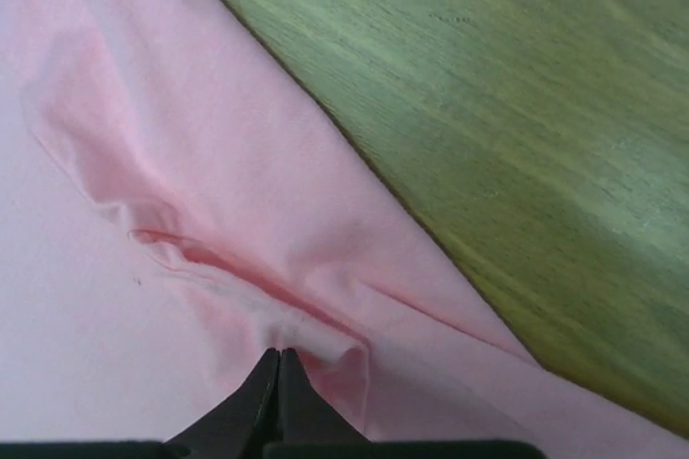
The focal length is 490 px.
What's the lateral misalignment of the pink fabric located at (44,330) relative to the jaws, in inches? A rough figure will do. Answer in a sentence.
I need to move sideways to line up with the pink fabric located at (44,330), and the move is 4 in to the left.
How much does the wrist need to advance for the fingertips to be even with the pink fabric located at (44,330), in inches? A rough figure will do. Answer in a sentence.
Along the tool axis, the pink fabric located at (44,330) sits beyond the tool tip by 2 in.
